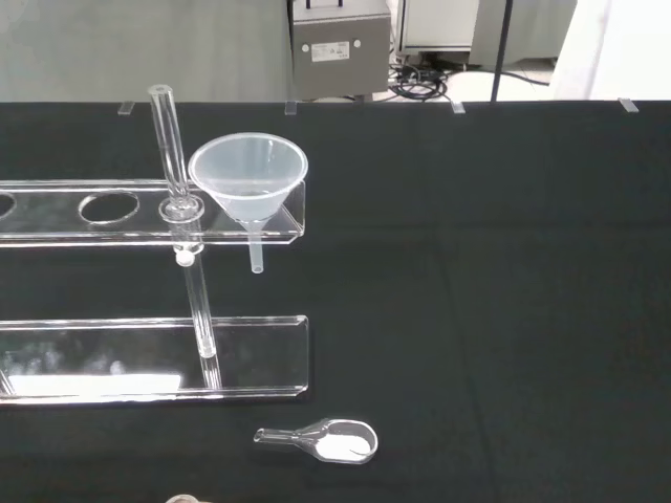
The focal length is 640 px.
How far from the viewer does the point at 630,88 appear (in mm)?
1408

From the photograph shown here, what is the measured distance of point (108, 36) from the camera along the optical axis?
1.58 meters

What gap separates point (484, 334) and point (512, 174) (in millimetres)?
317

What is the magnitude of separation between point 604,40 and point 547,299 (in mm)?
889

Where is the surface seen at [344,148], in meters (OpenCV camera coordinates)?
(0.008, -0.153, 0.938)

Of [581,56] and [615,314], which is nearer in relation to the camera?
[615,314]

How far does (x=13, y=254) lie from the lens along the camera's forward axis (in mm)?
737

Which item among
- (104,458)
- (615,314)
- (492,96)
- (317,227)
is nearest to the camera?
(104,458)

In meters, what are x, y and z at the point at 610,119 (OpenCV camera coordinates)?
(0.432, -0.212, 1.029)

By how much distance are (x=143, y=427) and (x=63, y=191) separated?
216mm

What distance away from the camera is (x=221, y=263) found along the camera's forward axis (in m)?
0.74

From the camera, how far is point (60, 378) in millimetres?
607

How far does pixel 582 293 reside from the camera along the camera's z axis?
0.72m

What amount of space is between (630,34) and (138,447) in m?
1.27

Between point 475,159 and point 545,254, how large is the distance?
212mm

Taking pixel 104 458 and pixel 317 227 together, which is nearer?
pixel 104 458

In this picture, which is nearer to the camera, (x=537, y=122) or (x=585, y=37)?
(x=537, y=122)

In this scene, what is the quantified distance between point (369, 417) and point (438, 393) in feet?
0.24

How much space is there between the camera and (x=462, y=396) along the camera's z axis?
607mm

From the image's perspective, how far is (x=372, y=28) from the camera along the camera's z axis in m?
1.98

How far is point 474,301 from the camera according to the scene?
706mm

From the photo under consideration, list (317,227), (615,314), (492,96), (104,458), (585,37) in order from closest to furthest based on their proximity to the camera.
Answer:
(104,458)
(615,314)
(317,227)
(585,37)
(492,96)

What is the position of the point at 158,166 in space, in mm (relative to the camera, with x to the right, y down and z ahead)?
(-248, -119, 886)
